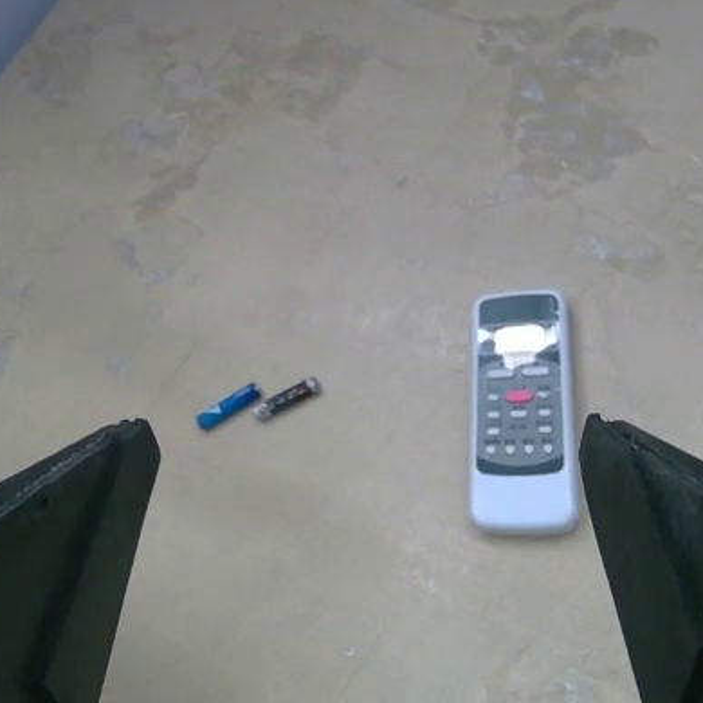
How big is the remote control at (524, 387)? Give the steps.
Real span ≈ 13.3 cm
Edge pixels: (524, 291), (524, 534)
Span in the image = 534 − 291 = 243 px
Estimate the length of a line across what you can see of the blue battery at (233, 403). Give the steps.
Real span ≈ 4.3 cm
Edge pixels: (198, 425), (258, 388)
Span in the image = √((258 − 198)² + (425 − 388)²) = 70 px
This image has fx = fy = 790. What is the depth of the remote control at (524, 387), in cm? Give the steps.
Depth = focal length × real span ÷ span in the image = 790 × 13.3 ÷ 243 = 43.2 cm
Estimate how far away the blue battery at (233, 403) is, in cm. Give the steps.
Depth = focal length × real span ÷ span in the image = 790 × 4.3 ÷ 70 = 48.5 cm
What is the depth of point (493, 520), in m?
0.390
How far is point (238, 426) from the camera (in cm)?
48.3
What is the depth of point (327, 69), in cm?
61.4
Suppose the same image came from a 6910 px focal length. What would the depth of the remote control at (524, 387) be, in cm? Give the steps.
Depth = focal length × real span ÷ span in the image = 6910 × 13.3 ÷ 243 = 378.2 cm
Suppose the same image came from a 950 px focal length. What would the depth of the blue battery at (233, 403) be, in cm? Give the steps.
Depth = focal length × real span ÷ span in the image = 950 × 4.3 ÷ 70 = 58.4 cm
